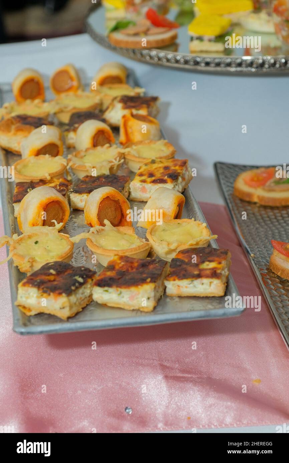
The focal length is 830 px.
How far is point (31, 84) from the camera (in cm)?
89.7
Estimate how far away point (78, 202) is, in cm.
65.8
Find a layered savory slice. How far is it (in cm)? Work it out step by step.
Pixel: (56, 289)
Endpoints: (17, 299), (93, 281)
Size in the image = sqrt((93 - 17)**2 + (299 - 281)**2) = 78 px
Actual size ~ 5.1 cm
Distance from the camera = focal length * actual size / size in the image = 830 * 5.1 / 78 = 54.3 cm
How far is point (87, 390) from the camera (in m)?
0.538
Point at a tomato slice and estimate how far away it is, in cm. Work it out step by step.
Pixel: (160, 20)
Endpoints: (146, 13), (179, 27)
Size in the image = sqrt((179 - 146)**2 + (27 - 13)**2) = 36 px
Actual size ~ 3.9 cm
Distance from the camera = focal length * actual size / size in the image = 830 * 3.9 / 36 = 89.9 cm
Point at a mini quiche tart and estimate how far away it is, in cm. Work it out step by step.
Pixel: (114, 243)
Endpoints: (72, 238), (150, 246)
Size in the image = sqrt((150 - 72)**2 + (246 - 238)**2) = 78 px
Actual size ~ 5.6 cm
Distance from the camera = focal length * actual size / size in the image = 830 * 5.6 / 78 = 59.6 cm
